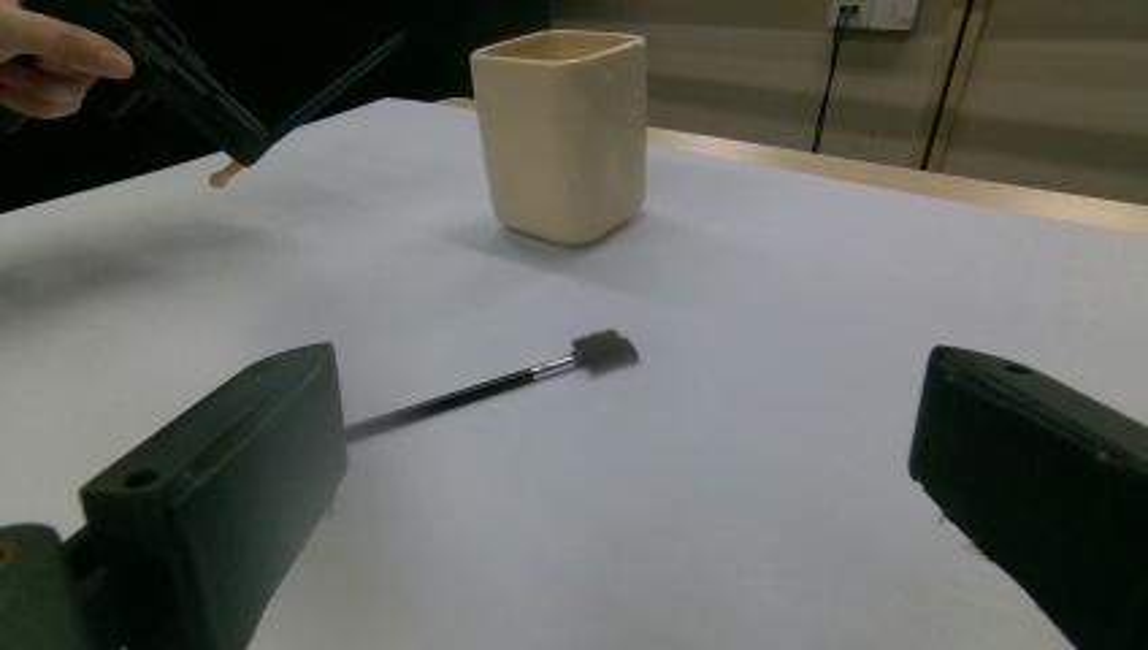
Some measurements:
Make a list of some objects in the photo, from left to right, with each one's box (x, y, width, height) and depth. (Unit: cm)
- black makeup brush: [344, 330, 295, 111]; 27.8 cm
- beige ceramic cup: [471, 30, 176, 214]; 31.1 cm

